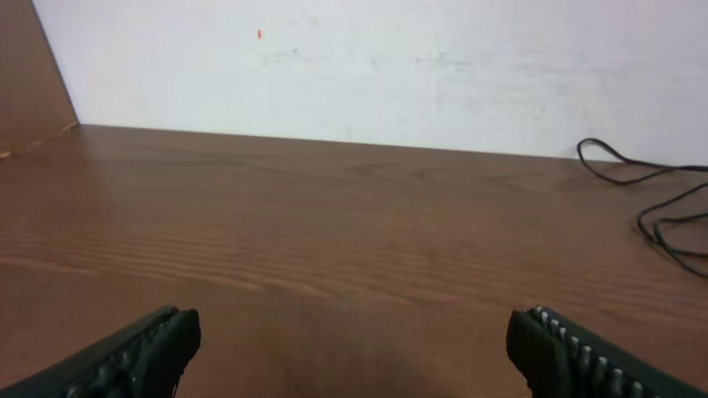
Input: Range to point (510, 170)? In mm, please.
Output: About 553 mm.
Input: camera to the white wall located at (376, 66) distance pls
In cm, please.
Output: About 55.7 cm.
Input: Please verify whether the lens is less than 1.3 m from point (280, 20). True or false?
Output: True.
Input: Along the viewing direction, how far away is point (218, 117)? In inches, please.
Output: About 24.6 in.
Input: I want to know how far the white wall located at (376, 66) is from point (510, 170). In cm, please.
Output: About 26.2 cm.
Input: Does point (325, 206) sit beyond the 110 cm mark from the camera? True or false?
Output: False.
